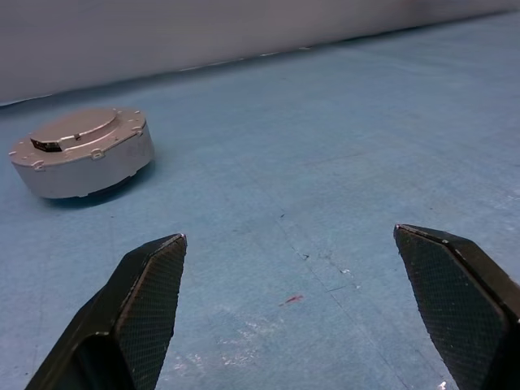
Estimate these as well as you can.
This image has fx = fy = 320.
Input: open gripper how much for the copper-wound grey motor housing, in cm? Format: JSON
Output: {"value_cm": 10.3}
